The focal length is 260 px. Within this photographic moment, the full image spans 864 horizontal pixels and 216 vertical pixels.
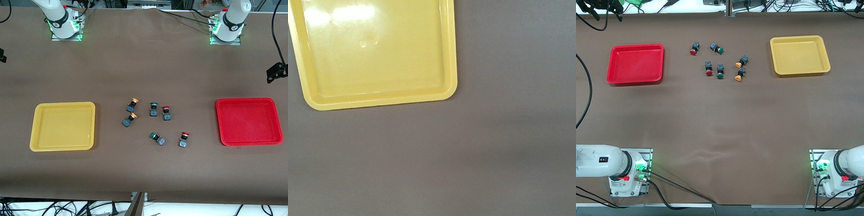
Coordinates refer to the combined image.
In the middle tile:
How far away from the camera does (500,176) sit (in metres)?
0.65

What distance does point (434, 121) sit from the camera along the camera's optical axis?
0.61m

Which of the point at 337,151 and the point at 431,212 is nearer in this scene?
the point at 337,151

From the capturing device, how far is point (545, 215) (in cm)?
67.6

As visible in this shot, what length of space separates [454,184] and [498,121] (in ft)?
0.61

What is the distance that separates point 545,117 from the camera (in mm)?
623

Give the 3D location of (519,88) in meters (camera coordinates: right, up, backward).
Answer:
(0.197, 0.043, -0.607)

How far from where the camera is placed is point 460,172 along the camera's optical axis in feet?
2.10

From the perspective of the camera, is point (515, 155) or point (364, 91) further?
point (515, 155)

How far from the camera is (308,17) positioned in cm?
55.6

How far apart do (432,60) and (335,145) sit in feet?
0.99

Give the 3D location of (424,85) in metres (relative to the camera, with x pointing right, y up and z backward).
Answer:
(-0.018, 0.050, -0.597)

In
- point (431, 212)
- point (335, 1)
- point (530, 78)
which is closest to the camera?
point (335, 1)

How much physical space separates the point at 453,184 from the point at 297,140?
396mm

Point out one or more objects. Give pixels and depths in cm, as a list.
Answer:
- yellow tray [448,92]: 58.1 cm

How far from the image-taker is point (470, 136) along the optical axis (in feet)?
2.05

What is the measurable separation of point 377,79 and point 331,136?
0.18 metres

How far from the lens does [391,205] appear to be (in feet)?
2.13
